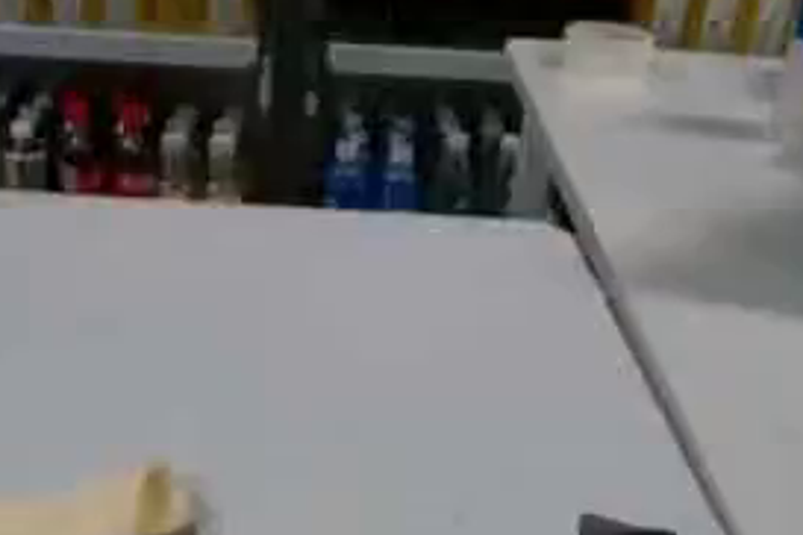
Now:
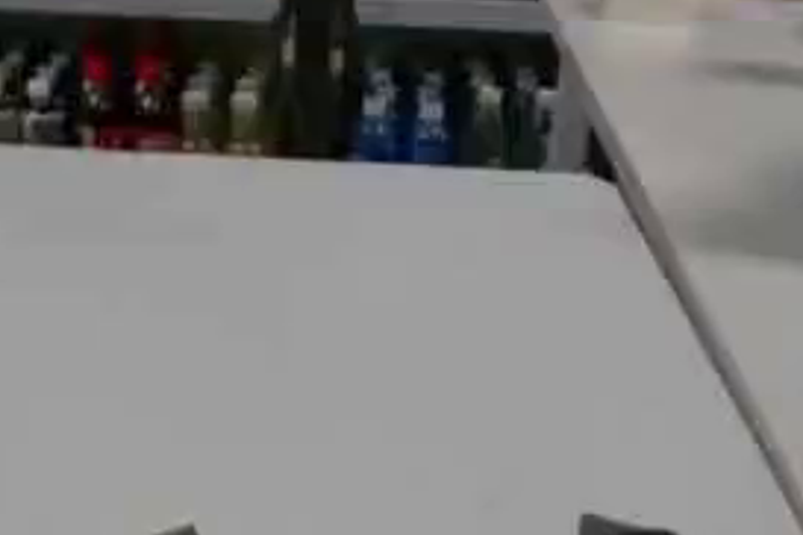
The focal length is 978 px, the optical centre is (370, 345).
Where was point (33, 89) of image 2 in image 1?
[16, 130]
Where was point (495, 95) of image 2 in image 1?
[462, 140]
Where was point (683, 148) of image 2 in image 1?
[634, 198]
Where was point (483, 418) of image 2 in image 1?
[449, 444]
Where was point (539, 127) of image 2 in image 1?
[503, 171]
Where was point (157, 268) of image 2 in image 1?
[152, 308]
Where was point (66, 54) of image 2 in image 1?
[48, 97]
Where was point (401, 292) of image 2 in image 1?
[375, 331]
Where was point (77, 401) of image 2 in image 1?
[85, 428]
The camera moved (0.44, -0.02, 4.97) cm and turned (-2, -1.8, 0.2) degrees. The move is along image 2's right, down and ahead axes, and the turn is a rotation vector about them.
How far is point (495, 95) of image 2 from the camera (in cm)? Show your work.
In image 1: (462, 140)
Lens distortion: small
Without the rotation = (462, 140) rotated by (2, 1.8, -0.2) degrees = (493, 103)
Parallax in y = 103 - 95 = 8 px, too small to triangulate
Estimated depth ≈ 136.5 cm
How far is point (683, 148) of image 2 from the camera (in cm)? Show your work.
In image 1: (634, 198)
Lens distortion: small
Without the rotation = (634, 198) rotated by (2, 1.8, -0.2) degrees = (668, 160)
Parallax in x = 668 - 683 = -15 px
Pixels from centre = 668 - 370 = 298 px
Depth = (focal length * move right - pixels from centre * move ahead) / parallax = (978 * 0.44 - 298 * 4.97) / (-15) = (430.32 - 1481.06) / (-15) = -1050.74 / (-15) = 70.0 cm
